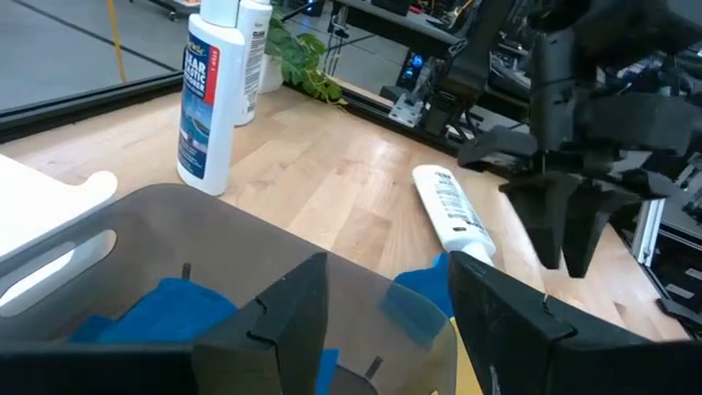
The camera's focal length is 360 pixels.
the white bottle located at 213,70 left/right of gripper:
left
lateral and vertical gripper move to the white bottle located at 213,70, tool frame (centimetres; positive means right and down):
[-12, -6]
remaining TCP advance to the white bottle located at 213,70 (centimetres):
20
